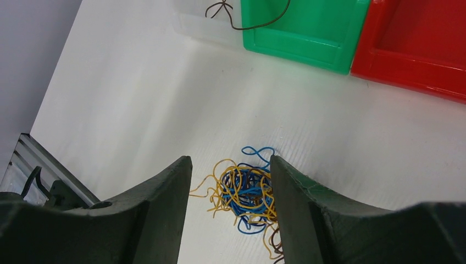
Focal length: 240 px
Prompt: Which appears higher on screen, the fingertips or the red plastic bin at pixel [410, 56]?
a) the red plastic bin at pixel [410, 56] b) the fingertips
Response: a

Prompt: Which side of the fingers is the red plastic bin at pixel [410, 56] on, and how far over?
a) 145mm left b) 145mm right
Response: b

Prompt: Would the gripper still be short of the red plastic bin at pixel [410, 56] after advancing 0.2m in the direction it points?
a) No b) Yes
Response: a

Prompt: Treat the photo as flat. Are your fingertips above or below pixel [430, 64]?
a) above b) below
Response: b

